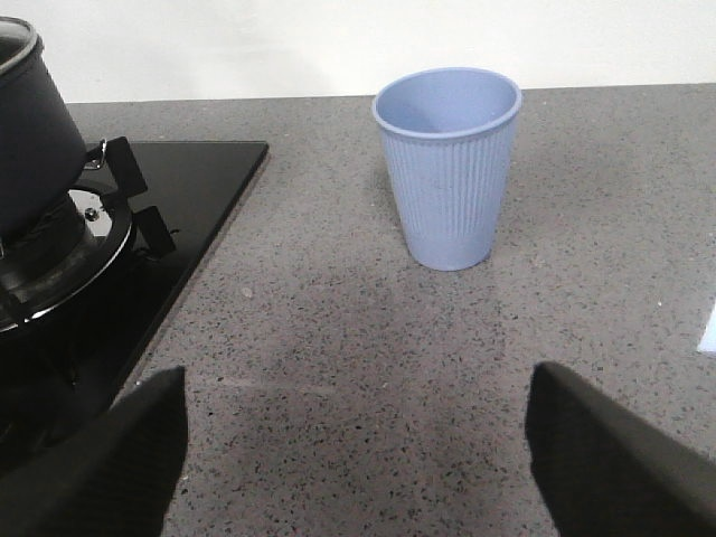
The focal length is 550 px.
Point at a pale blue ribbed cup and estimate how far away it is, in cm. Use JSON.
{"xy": [445, 120], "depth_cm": 34.4}
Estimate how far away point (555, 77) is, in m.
0.516
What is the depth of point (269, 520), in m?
0.248
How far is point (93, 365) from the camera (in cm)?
32.4
